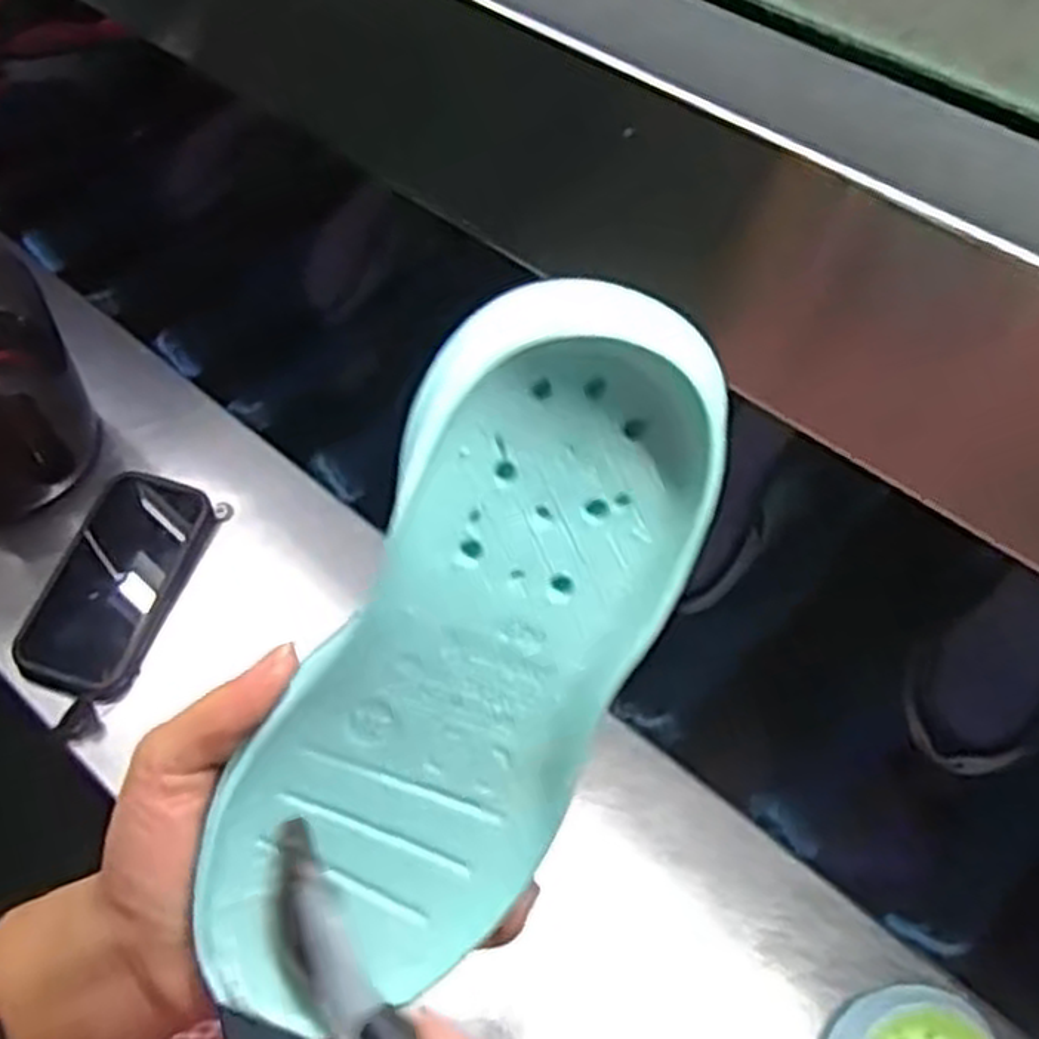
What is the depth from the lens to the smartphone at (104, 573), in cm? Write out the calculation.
Edges: (171, 480), (55, 692)
Physical size across the view ≈ 15.9 cm
Apparent size = √((171 − 55)² + (692 − 480)²) = 242 px
Focal length ≈ 1080 px
Depth = focal length × physical size ÷ apparent size = 1080 × 15.9 ÷ 242 = 71.0 cm
